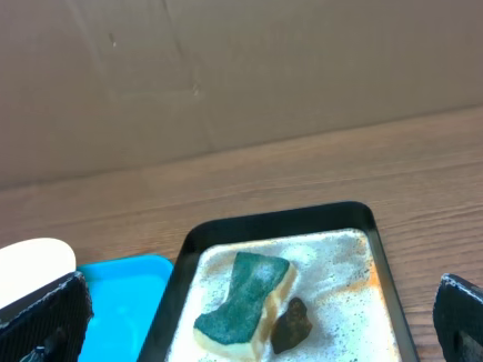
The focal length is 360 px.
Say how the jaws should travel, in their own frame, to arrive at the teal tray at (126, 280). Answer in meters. 0.146 meters left, then 0.208 meters down, then 0.226 meters forward.
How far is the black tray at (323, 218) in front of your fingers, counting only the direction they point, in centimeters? 23.8 centimeters.
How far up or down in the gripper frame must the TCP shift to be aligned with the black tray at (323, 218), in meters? 0.134 meters down.
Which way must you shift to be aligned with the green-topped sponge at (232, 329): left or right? Left.
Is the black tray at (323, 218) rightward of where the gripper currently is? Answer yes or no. Yes.
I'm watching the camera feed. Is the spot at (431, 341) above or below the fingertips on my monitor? Below.
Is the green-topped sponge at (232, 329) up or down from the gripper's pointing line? Down.
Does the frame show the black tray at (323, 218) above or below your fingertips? Above.
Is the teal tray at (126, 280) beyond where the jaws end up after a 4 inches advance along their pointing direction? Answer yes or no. Yes.
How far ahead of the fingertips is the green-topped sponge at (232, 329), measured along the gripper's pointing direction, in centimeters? 11.8 centimeters.
